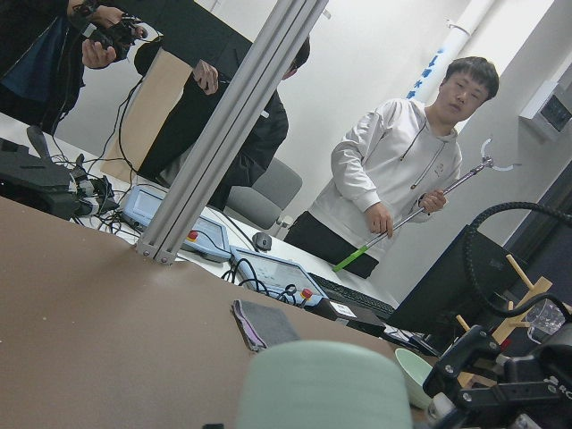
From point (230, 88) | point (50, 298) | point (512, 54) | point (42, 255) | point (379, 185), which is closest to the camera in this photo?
point (50, 298)

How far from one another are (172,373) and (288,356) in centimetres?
42.9

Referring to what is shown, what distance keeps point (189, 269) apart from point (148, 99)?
0.642 m

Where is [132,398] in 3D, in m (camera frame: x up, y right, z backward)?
(-0.193, -0.163, -0.442)

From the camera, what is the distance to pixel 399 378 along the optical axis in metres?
0.144

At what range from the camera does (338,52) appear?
266.8cm

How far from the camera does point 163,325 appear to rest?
0.579 metres

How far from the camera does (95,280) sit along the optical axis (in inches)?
22.93

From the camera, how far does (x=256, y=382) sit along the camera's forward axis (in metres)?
0.136

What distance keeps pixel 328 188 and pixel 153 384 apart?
143.5 cm

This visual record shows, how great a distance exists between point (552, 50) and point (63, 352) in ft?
9.299

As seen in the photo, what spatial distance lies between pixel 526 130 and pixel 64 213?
266.6cm

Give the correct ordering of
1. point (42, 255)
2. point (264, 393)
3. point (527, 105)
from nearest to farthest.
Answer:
point (264, 393), point (42, 255), point (527, 105)

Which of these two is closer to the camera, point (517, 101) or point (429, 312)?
point (429, 312)

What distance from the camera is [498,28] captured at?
245.4 centimetres

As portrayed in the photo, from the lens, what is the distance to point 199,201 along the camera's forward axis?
27.65 inches

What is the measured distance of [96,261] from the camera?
622mm

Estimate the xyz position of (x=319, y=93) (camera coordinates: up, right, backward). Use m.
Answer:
(0.814, 0.218, -2.739)

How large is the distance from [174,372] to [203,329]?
11.8 cm

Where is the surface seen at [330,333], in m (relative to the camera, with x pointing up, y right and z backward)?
(-0.247, 0.093, -0.880)

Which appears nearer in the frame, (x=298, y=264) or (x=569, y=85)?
(x=298, y=264)

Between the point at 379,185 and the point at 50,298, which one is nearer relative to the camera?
the point at 50,298

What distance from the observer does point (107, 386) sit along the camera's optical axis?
43.7cm
